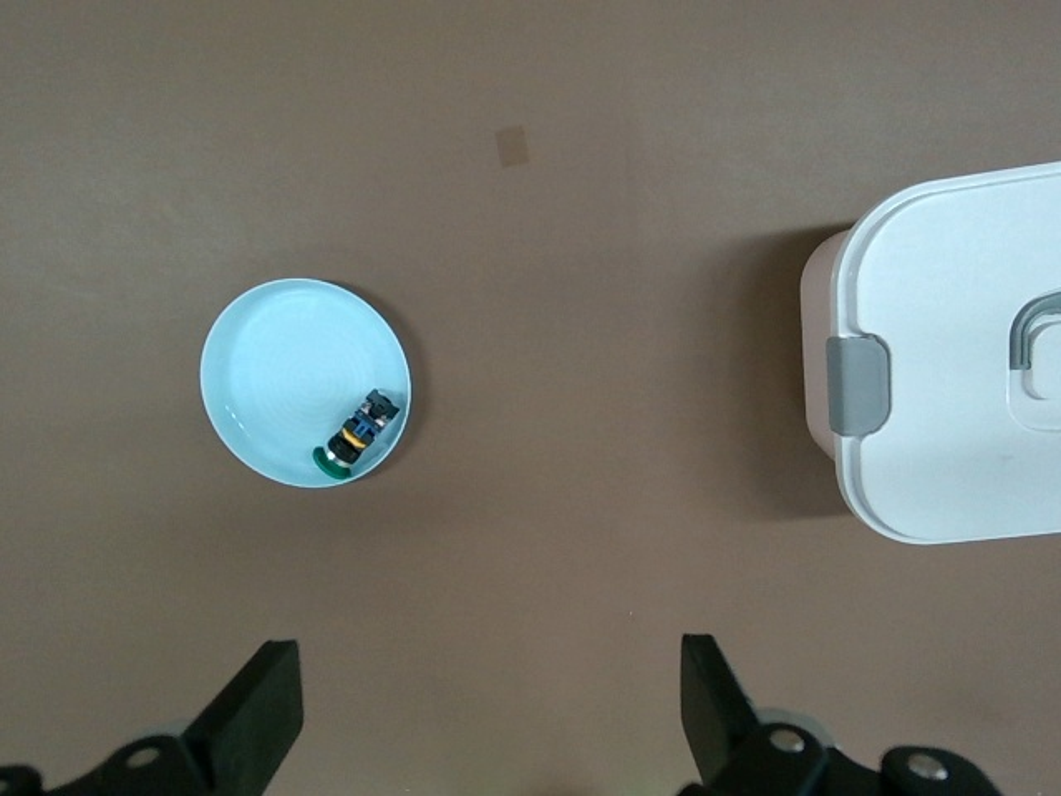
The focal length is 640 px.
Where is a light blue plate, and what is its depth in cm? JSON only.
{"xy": [295, 352], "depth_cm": 56.4}
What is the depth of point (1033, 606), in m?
0.59
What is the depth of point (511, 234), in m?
0.54
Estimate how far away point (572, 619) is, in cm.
61.2
